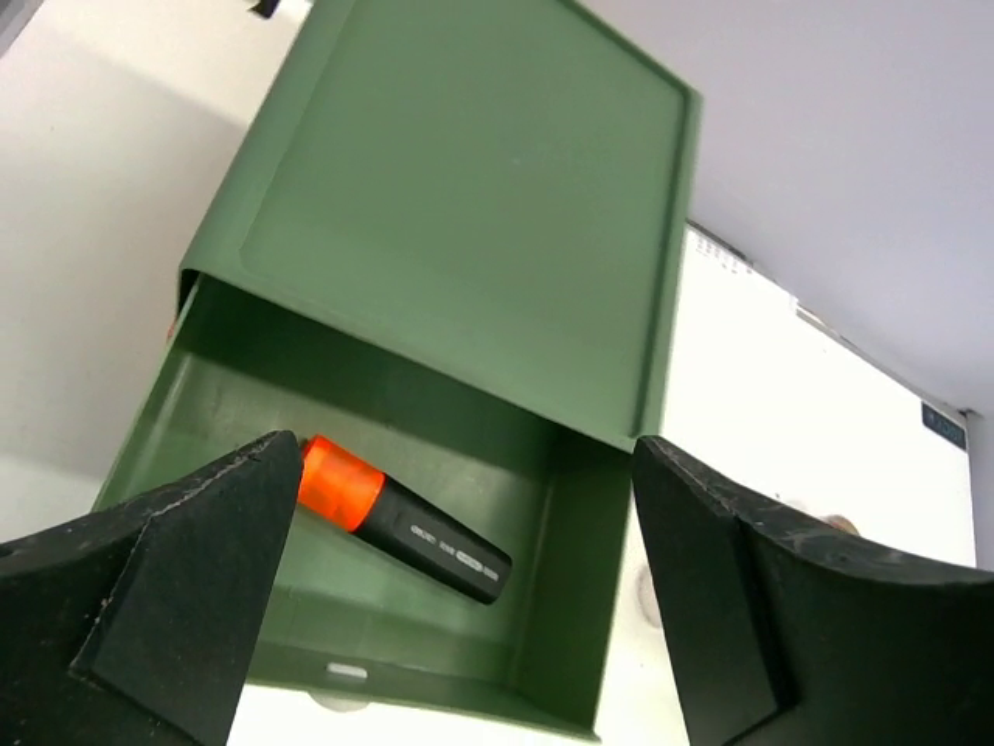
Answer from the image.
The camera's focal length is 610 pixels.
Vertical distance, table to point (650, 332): 22 centimeters.
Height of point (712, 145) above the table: 8 centimeters.
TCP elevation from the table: 27 centimeters.
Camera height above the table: 40 centimeters.
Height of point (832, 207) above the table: 10 centimeters.
